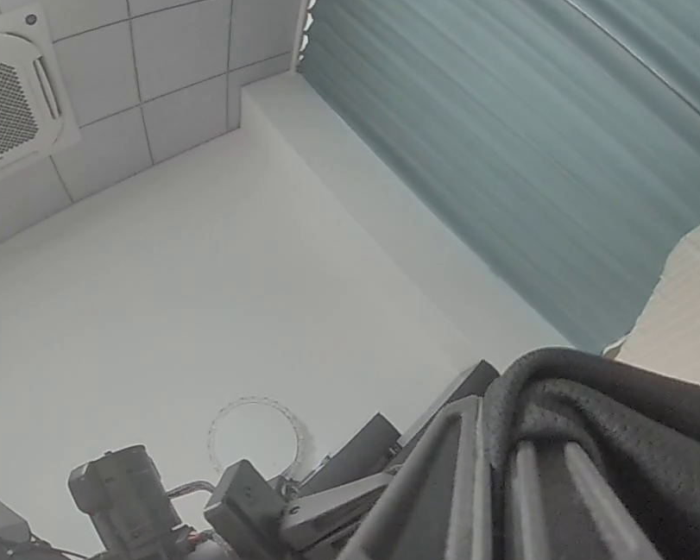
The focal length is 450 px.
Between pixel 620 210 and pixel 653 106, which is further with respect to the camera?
pixel 620 210

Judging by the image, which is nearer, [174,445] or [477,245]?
[174,445]

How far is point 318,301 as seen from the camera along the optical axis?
9.510 feet

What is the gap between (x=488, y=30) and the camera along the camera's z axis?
5.837 ft

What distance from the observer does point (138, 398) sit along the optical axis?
99.43 inches

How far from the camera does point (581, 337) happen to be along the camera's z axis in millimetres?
2529

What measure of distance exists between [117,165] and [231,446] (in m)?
1.865

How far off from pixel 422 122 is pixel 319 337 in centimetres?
142.8

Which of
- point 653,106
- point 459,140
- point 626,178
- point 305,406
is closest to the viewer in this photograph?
point 653,106

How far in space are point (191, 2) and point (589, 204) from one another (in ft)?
7.822

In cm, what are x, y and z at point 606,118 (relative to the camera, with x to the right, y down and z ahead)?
(107.5, -66.4, 159.2)

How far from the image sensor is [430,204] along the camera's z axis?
9.444 ft

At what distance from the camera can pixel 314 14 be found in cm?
268.8

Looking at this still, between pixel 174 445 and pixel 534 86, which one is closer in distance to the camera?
pixel 534 86

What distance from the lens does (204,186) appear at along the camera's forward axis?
10.224ft

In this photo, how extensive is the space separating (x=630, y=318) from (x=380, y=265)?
151.4cm

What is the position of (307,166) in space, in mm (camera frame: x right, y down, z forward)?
(-289, -717, 2875)

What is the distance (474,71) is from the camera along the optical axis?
1.989 meters

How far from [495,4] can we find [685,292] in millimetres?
1492

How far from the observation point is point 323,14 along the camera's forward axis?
2.621 m

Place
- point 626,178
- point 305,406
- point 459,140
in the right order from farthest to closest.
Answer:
1. point 305,406
2. point 459,140
3. point 626,178

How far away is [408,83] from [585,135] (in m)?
1.110

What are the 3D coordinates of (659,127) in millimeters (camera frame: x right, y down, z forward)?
(1226, -577, 1419)
